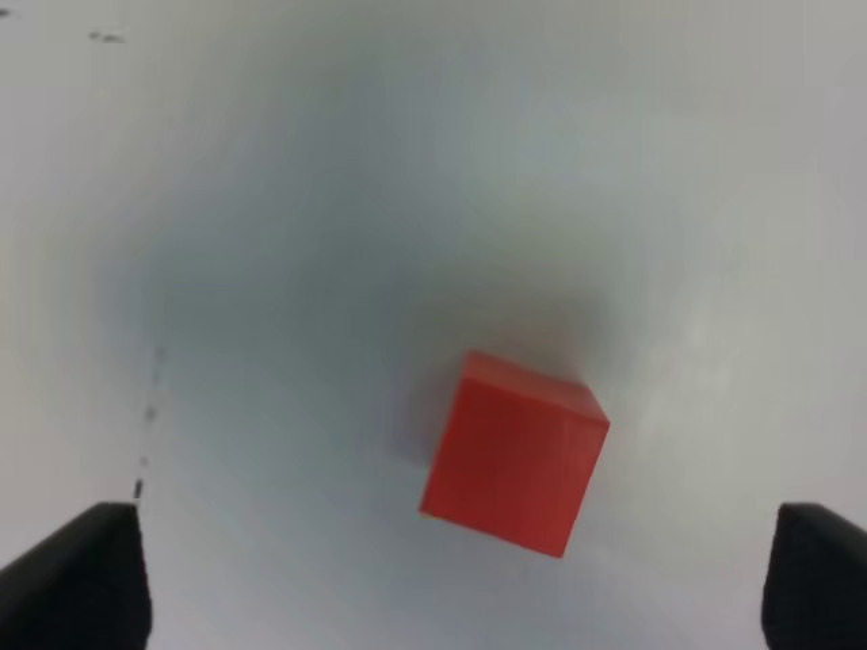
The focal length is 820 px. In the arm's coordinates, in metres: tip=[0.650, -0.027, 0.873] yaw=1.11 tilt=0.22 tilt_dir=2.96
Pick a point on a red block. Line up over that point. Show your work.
Red block: at (524, 432)
Where the gripper would land: (474, 368)
Offset right in the picture ≈ 0.014 m
Offset up in the picture ≈ -0.015 m
Picture right, in the arm's axes = (cos(yaw), sin(yaw)) = (cos(1.11), sin(1.11)) = (0.445, 0.896)
Picture up, in the arm's axes = (-sin(yaw), cos(yaw)) = (-0.896, 0.445)
Move = offset right × picture right + offset up × picture up = 0.014 × (0.445, 0.896) + (-0.015) × (-0.896, 0.445) = (0.020, 0.006) m
New position = tip + move = (0.650, -0.027) + (0.020, 0.006) = (0.670, -0.021) m
Length of the move = √(0.020² + 0.006²) = 0.021 m
Lined up before the move (within 0.02 m)? 0.021 ≥ 0.02, so no
